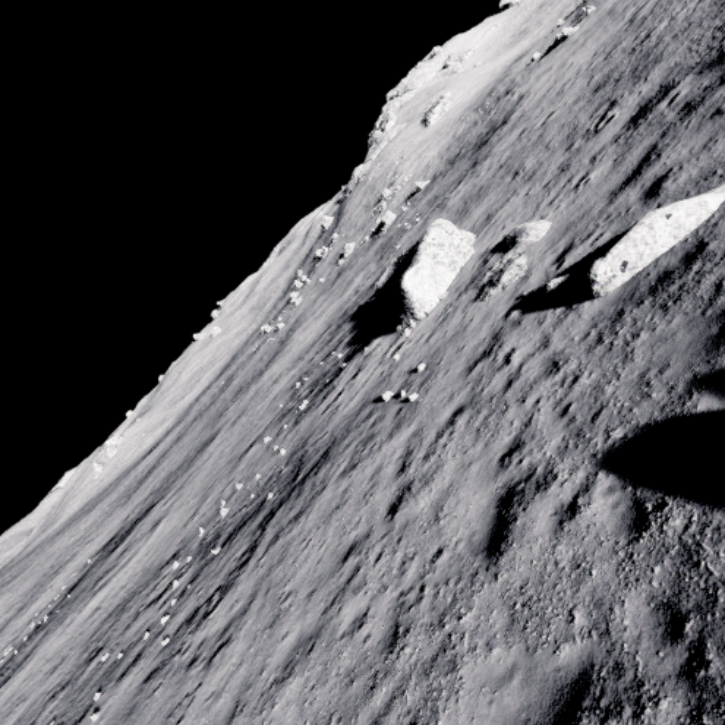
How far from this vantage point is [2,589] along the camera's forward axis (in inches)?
2222

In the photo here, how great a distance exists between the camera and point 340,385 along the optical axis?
2067 cm

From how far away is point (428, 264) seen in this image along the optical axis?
62.8 ft

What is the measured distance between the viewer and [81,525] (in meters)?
56.1

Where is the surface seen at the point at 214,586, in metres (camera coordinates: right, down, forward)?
(-4.54, 6.78, 14.39)

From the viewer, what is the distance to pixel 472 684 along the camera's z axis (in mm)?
6063

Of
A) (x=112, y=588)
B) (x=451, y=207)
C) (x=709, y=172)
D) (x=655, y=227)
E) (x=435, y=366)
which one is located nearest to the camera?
(x=655, y=227)

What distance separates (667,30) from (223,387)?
53.9 meters

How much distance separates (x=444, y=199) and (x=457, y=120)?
47.4m

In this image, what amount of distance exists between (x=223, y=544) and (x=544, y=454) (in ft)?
41.3

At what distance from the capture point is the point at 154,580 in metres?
19.4

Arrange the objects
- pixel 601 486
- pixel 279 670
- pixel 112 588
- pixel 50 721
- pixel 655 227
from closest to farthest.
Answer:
pixel 601 486 → pixel 279 670 → pixel 655 227 → pixel 50 721 → pixel 112 588

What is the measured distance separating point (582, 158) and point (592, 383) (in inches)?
576

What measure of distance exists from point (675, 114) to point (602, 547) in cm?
1511

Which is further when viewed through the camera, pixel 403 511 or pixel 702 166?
pixel 702 166

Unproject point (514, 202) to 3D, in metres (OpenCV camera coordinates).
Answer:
(7.19, -7.65, 22.33)

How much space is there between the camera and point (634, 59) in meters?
24.3

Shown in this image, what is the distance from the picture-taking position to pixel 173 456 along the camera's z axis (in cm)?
4552

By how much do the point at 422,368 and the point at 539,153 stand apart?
18074mm

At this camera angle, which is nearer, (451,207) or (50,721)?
(50,721)

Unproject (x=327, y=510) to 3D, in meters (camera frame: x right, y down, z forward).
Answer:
(-0.96, 3.88, 12.58)

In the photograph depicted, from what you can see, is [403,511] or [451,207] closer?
[403,511]

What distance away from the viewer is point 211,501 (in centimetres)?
2227
